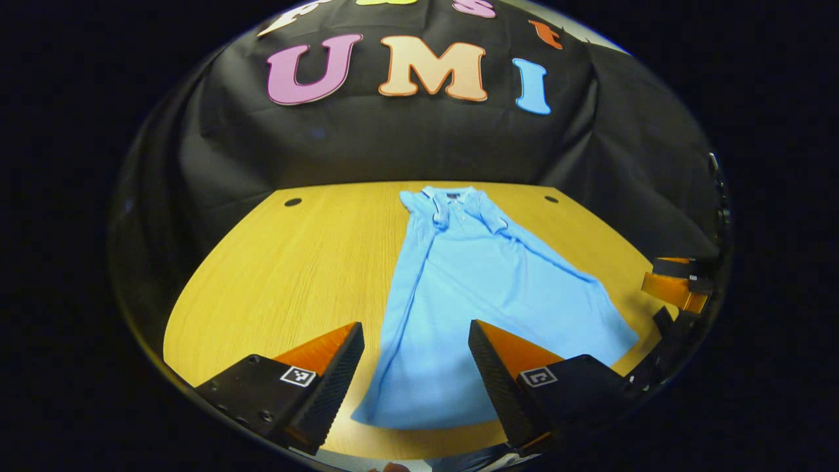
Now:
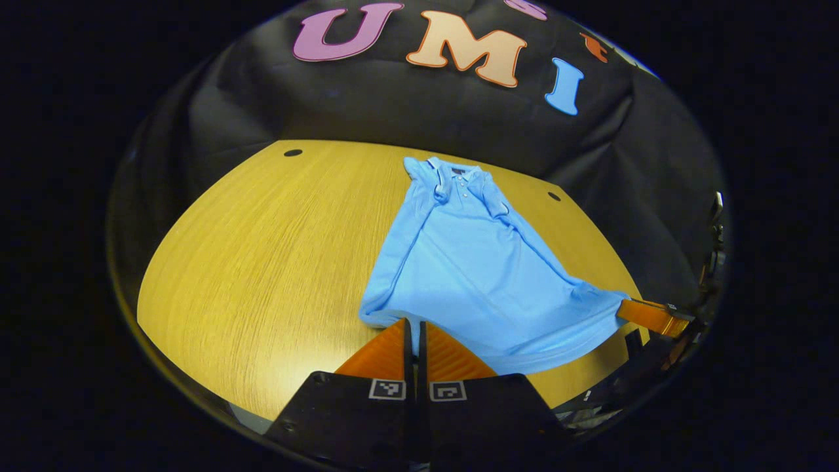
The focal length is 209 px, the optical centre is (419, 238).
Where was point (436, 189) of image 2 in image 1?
[435, 217]
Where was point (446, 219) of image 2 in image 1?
[449, 245]
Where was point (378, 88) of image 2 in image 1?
[359, 128]
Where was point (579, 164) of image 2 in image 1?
[568, 161]
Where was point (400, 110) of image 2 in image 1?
[385, 145]
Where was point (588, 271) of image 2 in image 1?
[599, 264]
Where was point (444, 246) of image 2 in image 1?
[451, 270]
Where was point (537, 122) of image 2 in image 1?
[515, 130]
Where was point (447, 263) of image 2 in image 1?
[456, 286]
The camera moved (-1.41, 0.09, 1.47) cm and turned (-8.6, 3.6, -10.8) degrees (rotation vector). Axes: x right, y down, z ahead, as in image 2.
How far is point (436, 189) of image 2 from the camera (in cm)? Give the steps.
Same point in image 1: (435, 217)
Lens distortion: too large to triangulate
Depth by eye ≈ 36.3 cm
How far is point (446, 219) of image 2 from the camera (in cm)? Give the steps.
Same point in image 1: (449, 245)
Lens distortion: small
With the camera's turn undone = (449, 245) rotated by (8.6, -3.6, 10.8) degrees = (437, 218)
Disparity in x = 437 − 446 = -9 px, too small to triangulate
Depth by eye ≈ 33.3 cm
